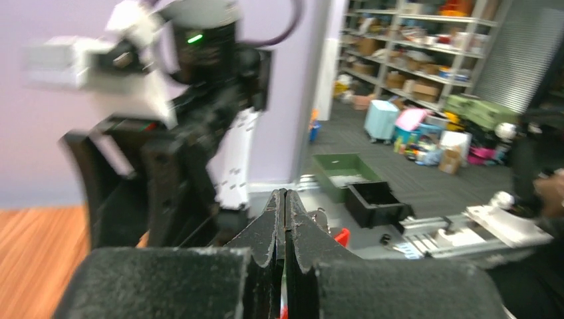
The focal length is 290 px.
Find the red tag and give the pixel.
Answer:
(340, 235)

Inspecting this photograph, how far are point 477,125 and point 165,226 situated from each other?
167.71 inches

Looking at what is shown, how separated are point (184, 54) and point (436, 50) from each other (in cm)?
484.5

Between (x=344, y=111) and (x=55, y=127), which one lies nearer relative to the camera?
(x=55, y=127)

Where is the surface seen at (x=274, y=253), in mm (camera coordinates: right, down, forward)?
(-3, 23, 73)

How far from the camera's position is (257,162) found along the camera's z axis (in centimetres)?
88.4

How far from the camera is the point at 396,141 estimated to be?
12.064ft

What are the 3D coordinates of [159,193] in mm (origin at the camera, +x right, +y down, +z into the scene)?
(-83, 20, 185)

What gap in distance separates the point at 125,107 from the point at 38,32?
625 mm

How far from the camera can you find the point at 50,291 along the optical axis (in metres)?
0.50

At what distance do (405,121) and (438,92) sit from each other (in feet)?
3.24

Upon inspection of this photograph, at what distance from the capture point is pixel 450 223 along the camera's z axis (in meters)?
0.82

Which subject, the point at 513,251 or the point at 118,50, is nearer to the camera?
the point at 118,50

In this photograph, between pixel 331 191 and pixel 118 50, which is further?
pixel 331 191

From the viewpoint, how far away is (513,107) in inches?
141.27

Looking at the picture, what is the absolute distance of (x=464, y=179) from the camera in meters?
3.11

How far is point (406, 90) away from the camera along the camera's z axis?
4.60 meters

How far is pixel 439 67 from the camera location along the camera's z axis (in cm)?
420.5
